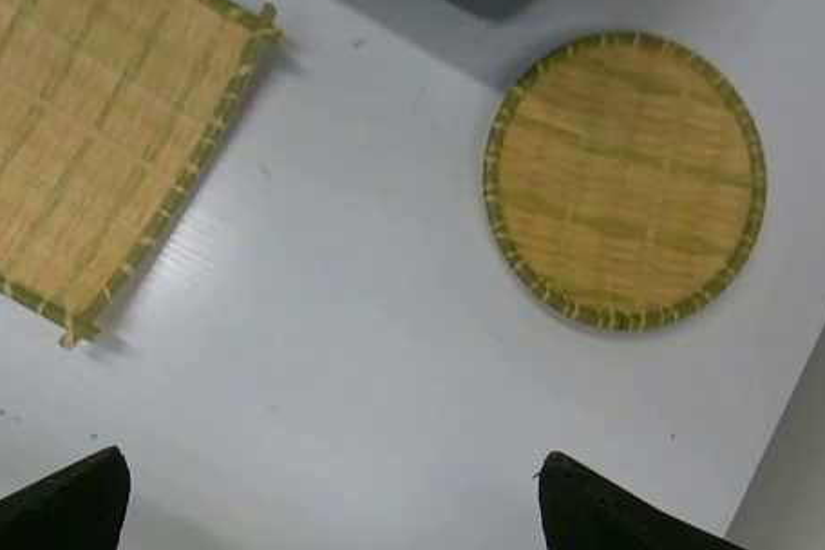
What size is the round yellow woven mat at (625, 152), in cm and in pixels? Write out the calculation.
Actual size ≈ 17.9 cm
Opposite edges: (625, 31), (625, 330)
Size in pixels = 330 - 31 = 299 px
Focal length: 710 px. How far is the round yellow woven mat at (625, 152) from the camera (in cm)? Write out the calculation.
Depth = focal length · actual size / size in pixels = 710 · 17.9 / 299 = 42.5 cm
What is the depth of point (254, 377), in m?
0.426
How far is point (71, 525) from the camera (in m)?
0.120
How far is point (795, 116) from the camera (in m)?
0.451
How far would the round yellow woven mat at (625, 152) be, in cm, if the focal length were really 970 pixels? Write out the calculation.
Depth = focal length · actual size / size in pixels = 970 · 17.9 / 299 = 58.1 cm
